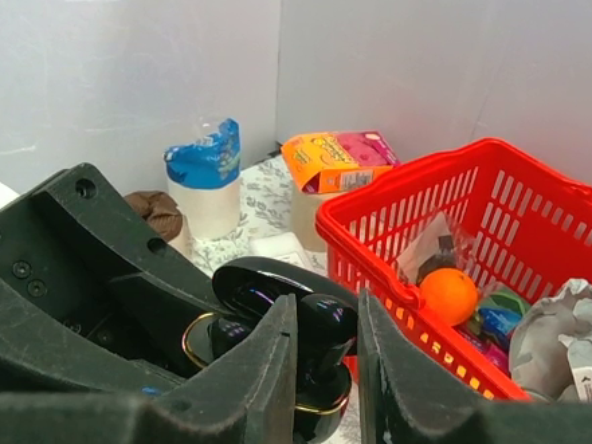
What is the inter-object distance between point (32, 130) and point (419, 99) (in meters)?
0.56

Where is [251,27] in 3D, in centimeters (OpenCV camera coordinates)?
(-7.5, -33.5, 92.4)

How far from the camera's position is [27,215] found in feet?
0.61

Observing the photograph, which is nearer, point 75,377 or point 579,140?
point 75,377

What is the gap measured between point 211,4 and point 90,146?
0.29 metres

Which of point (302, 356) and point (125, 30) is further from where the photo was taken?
point (125, 30)

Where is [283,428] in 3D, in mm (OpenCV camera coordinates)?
(-2, 38, 97)

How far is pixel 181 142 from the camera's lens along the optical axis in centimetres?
95.4

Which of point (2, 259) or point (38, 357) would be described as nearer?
point (38, 357)

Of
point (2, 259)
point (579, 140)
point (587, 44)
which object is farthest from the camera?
point (579, 140)

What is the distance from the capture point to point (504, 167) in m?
0.69

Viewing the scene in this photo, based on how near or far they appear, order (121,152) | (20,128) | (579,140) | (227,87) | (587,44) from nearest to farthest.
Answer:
(587,44), (579,140), (20,128), (121,152), (227,87)

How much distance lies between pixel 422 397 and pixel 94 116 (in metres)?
0.82

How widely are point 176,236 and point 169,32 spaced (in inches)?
12.98

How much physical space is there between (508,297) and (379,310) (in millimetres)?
642

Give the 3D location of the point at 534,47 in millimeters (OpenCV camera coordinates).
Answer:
(299, -218, 643)

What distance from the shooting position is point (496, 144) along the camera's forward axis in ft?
2.25

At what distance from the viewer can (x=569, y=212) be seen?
63.5 cm

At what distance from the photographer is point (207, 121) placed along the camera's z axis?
0.97 metres

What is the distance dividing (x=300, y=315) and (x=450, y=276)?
0.56 metres

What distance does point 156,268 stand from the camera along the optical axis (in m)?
0.19

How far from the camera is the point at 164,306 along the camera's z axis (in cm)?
18.5

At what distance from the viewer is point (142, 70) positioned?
2.712ft
